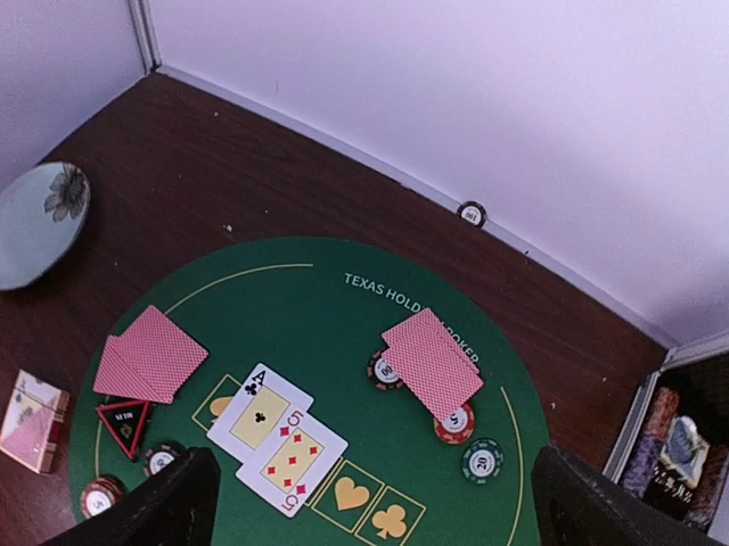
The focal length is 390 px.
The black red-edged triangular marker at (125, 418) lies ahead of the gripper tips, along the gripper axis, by 14.8 cm.
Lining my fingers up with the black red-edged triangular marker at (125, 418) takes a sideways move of 22.8 cm to the left.
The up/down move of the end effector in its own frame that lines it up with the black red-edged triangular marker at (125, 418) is 15.5 cm down.
